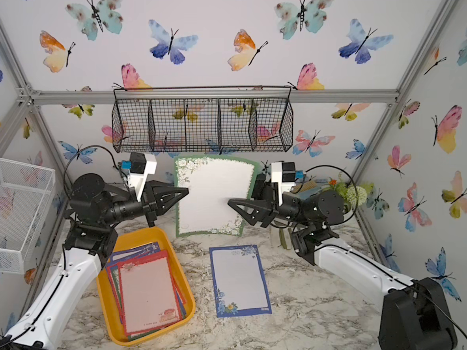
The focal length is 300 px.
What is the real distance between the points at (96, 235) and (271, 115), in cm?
71.1
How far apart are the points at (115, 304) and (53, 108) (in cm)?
68.3
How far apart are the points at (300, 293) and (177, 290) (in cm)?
38.8
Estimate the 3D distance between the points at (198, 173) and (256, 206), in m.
0.137
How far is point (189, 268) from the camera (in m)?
0.993
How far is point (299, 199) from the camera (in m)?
0.663
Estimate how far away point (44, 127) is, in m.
1.033
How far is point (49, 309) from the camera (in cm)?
45.1
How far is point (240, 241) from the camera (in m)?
1.063
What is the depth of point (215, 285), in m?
0.950
